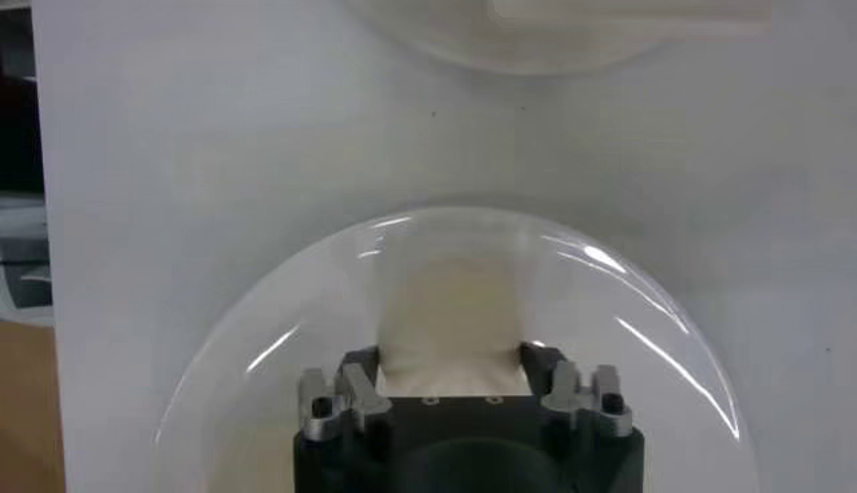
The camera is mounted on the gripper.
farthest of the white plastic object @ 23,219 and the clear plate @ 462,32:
the white plastic object
